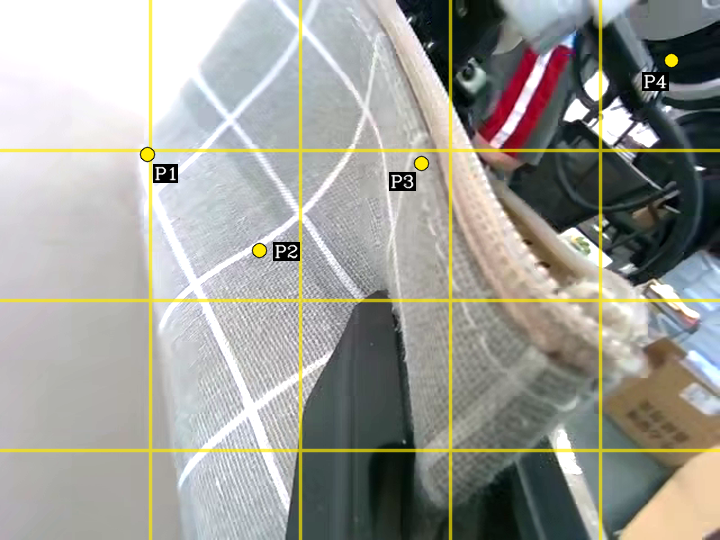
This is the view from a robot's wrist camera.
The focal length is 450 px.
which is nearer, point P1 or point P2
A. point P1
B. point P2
B.
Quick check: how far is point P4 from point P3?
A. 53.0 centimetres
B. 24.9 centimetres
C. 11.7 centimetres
B.
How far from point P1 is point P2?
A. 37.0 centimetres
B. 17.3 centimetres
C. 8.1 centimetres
C.
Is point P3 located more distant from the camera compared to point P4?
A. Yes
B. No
B.
